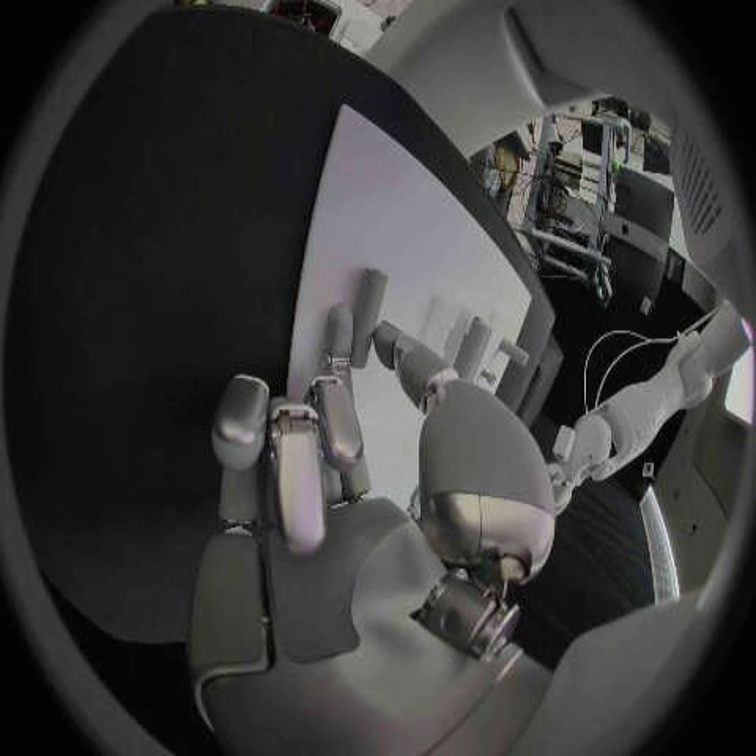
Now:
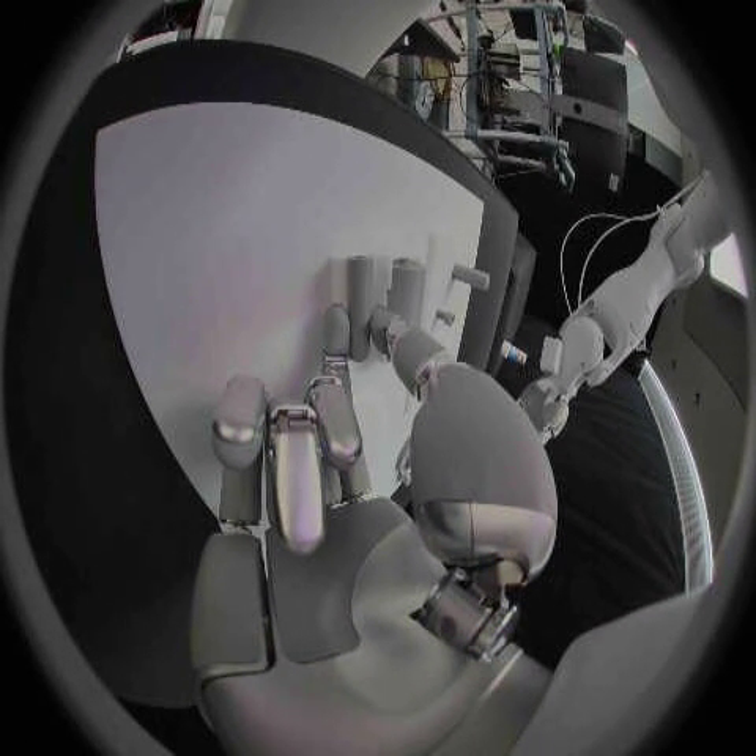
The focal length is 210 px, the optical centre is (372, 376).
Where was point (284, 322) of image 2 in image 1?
[401, 319]
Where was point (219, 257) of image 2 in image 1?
[385, 250]
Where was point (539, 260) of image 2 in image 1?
[565, 364]
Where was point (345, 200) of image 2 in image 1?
[456, 258]
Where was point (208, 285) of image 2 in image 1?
[373, 263]
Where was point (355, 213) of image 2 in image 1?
[458, 269]
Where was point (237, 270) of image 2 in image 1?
[391, 265]
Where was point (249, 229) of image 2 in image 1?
[406, 244]
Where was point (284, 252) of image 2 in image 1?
[417, 272]
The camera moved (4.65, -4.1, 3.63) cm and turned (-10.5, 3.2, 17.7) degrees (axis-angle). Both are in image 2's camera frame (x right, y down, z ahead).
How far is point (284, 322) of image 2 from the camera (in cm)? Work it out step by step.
In image 1: (401, 319)
Lens distortion: too large to triangulate
Depth ≈ 10.9 cm
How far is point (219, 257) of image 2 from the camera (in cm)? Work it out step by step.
In image 1: (385, 250)
Lens distortion: too large to triangulate
Depth ≈ 7.3 cm
